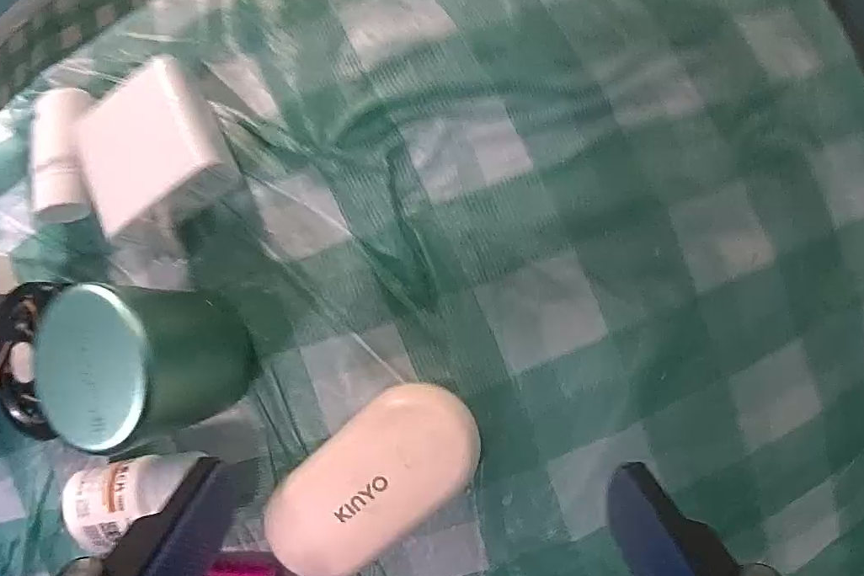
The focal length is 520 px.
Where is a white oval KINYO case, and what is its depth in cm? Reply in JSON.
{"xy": [372, 483], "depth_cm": 14.0}
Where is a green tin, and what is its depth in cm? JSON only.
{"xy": [120, 365], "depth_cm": 10.8}
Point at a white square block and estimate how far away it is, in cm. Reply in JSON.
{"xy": [153, 146], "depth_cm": 14.5}
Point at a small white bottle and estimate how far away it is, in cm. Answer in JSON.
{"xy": [56, 155], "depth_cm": 15.2}
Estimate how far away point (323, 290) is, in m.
0.167
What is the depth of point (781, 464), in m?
0.151
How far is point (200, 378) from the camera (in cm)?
13.2
